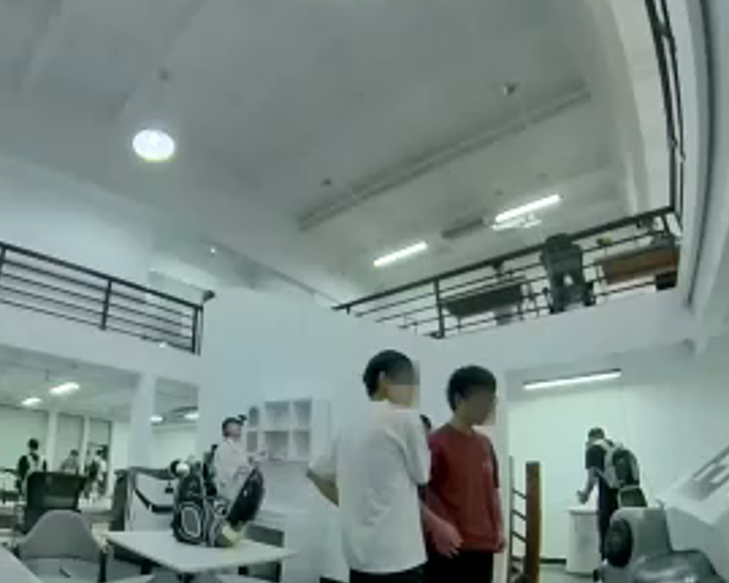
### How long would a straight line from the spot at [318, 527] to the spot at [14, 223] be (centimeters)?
Approximately 488.5 cm.

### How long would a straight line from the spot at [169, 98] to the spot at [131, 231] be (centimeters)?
Approximately 190.8 cm.

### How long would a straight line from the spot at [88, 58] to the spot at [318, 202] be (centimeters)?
Approximately 399.8 cm.

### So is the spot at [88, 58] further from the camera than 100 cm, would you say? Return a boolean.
True

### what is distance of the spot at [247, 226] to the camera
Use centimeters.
Approximately 645.0 cm.

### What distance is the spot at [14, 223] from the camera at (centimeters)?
Approximately 370.9 cm.

